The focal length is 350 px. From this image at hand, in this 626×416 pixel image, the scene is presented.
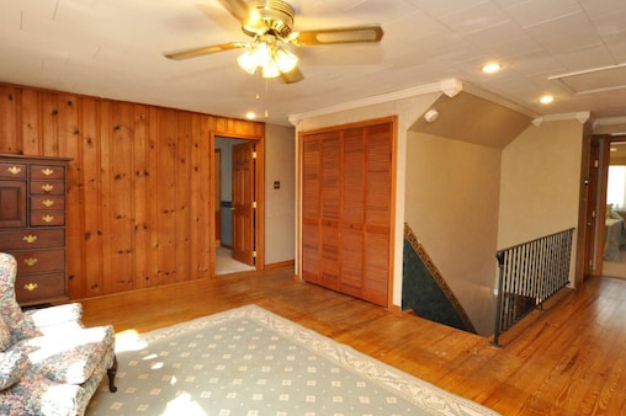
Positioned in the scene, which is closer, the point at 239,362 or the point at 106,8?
the point at 106,8

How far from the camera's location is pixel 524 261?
13.7 feet

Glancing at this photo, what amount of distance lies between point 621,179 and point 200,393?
11565mm

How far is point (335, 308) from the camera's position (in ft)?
13.2

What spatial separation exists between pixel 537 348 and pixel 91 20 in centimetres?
427

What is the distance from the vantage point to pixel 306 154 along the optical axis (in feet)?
16.3

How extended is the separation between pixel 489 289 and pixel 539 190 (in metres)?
1.69

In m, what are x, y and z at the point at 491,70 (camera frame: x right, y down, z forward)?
(1.59, -1.23, 3.15)

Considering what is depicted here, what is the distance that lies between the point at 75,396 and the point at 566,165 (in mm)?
5953

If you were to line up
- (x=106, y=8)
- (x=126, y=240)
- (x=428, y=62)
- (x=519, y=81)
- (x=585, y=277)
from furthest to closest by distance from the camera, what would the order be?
1. (x=585, y=277)
2. (x=126, y=240)
3. (x=519, y=81)
4. (x=428, y=62)
5. (x=106, y=8)

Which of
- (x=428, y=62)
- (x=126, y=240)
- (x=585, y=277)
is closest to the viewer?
(x=428, y=62)

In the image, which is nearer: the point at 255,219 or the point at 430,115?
the point at 430,115

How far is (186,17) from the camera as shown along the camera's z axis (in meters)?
2.12

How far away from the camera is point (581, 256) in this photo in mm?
5024

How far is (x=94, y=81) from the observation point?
348 centimetres

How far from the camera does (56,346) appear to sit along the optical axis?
6.66 feet

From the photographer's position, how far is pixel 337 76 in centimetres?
329

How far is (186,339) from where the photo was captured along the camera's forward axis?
311 cm

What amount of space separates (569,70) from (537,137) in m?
2.39

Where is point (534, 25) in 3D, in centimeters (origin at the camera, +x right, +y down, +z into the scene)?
(141, -117, 225)

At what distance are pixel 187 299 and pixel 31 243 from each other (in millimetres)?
1694

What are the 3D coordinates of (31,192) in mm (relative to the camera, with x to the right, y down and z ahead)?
(-2688, -147, 3241)

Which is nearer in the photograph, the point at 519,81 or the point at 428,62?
the point at 428,62
